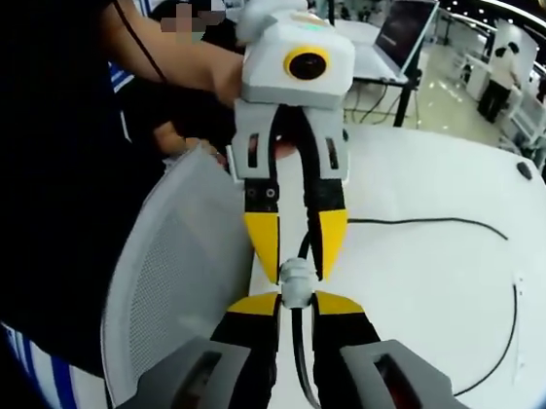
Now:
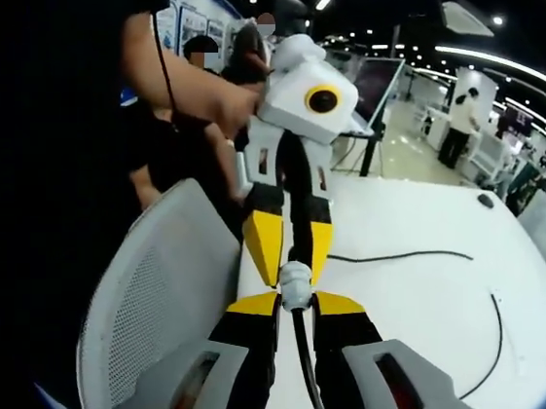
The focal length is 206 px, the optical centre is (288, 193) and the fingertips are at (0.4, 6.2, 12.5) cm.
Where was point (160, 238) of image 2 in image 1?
[173, 212]
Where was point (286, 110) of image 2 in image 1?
[268, 85]
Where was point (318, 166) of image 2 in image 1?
[327, 138]
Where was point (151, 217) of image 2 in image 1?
[161, 193]
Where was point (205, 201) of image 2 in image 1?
[219, 165]
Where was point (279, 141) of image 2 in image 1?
[273, 121]
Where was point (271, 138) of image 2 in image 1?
[262, 119]
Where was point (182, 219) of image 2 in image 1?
[196, 188]
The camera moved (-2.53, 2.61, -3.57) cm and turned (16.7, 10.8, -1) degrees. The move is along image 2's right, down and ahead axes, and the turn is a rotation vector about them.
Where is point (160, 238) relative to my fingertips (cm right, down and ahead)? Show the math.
Match in image 1: (173, 212)
Lens distortion: too large to triangulate
Depth by eye ≈ 22.2 cm
Right of the camera ≈ -16.5 cm
Down from the camera ≈ 5.7 cm
Offset = (right, down, depth) - fingertips = (-16.5, 5.7, 22.2) - (0.4, 6.2, 12.5) = (-16.9, -0.5, 9.7) cm
Between the fingers? no
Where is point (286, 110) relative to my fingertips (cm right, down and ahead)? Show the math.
Match in image 1: (268, 85)
Lens distortion: noticeable, but triangulation still works here
Without the rotation = (268, 85) rotated by (-16.7, -10.8, 1) degrees = (233, 150)
Disparity in x = 233 - 286 = -53 px
Pixels from centre = 233 - 288 = -55 px
Depth = (focal length · move right - pixels from centre · move ahead) / disparity = (206 · (-2.53) - (-55) · (-3.57)) / (-53) = (-521.18 - 196.35) / (-53) = -717.53 / (-53) = 13.5 cm
Right of the camera ≈ -0.2 cm
Down from the camera ≈ -5.8 cm
Offset = (right, down, depth) - fingertips = (-0.2, -5.8, 13.5) - (0.4, 6.2, 12.5) = (-0.6, -12.0, 1.0) cm
Between the fingers? no
